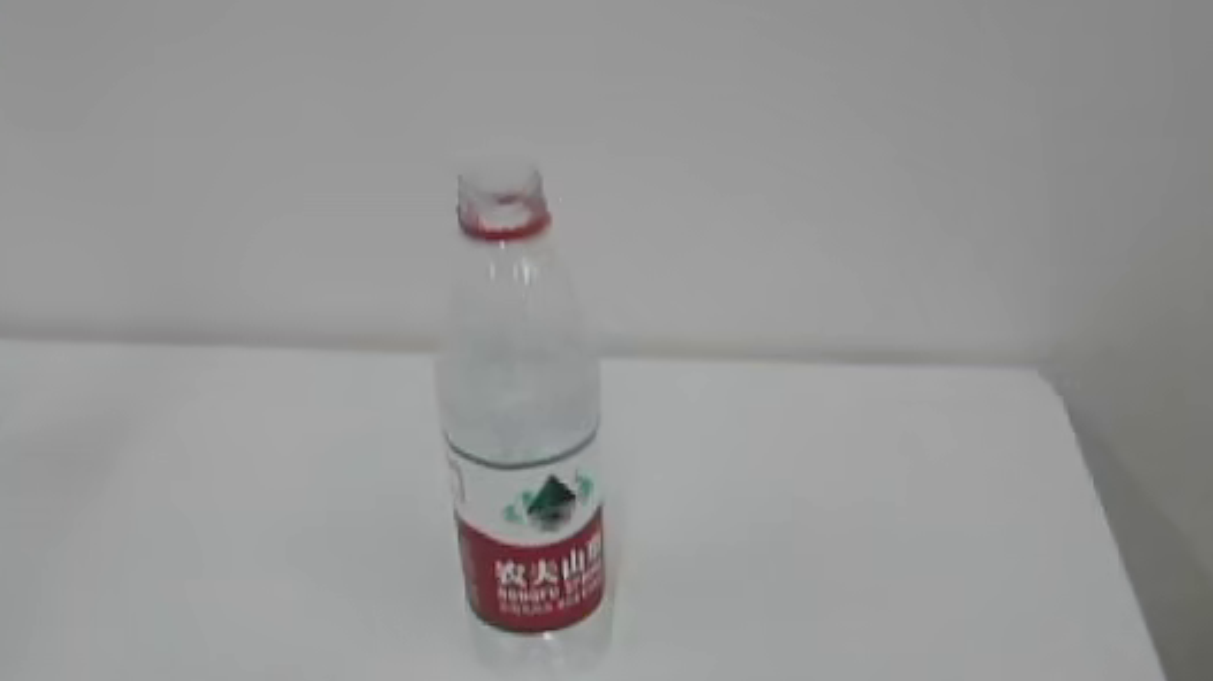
What's the distance from my viewpoint to the bottle located at (x=523, y=431)? Answer: 42 centimetres
Find the true width of the bottle located at (x=523, y=431). Answer: 6 centimetres
